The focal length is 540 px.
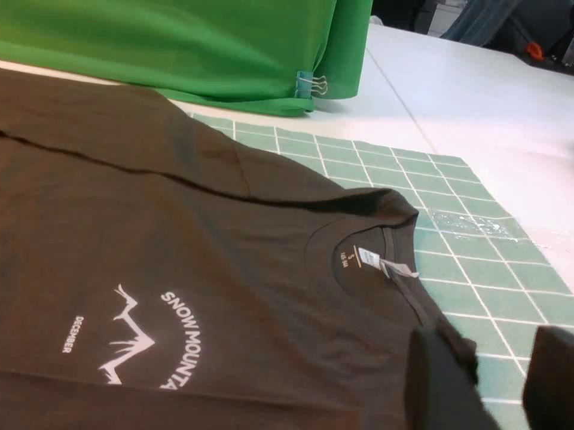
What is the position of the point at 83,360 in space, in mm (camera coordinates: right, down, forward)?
(-112, 80, 298)

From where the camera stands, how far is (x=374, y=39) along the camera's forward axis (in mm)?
1148

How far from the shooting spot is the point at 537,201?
61.8 centimetres

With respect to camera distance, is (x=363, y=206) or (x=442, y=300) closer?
(x=442, y=300)

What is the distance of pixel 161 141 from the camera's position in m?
0.54

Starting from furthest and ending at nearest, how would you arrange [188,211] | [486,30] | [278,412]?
1. [486,30]
2. [188,211]
3. [278,412]

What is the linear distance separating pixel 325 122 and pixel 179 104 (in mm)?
182

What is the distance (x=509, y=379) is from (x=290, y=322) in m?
0.15

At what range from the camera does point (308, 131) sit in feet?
2.12

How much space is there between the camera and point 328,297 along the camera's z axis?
0.39 meters

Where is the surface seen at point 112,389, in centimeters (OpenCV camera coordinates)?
(-9.2, 9.2, 28.6)

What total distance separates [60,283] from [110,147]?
193 millimetres

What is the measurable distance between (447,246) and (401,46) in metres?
0.77

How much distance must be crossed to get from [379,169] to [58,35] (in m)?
0.39

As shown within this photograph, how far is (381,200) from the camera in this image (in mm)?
508

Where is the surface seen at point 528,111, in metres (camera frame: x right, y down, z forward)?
(0.413, -0.176, 0.932)

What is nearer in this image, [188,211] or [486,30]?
[188,211]

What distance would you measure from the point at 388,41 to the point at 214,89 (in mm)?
639

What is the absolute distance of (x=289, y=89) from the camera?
0.65 metres

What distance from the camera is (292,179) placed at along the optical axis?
1.718 feet

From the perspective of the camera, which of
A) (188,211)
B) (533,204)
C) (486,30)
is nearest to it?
(188,211)

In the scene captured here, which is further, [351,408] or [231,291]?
[231,291]

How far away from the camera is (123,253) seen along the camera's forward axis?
0.38 metres
